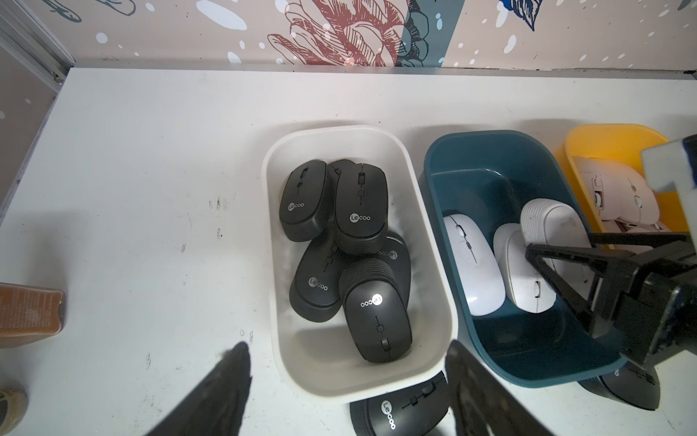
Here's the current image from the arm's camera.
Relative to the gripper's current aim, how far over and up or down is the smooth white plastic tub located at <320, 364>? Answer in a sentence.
Adjust 1.0 inches left and 6.1 inches down.
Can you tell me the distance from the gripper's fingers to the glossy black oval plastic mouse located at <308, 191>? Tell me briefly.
About 7.9 inches.
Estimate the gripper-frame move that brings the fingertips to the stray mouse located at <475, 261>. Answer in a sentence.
Go 5.8 inches right, 3.3 inches down and 6.4 inches forward.
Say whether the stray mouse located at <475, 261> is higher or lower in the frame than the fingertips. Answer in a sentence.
The stray mouse located at <475, 261> is higher in the frame.
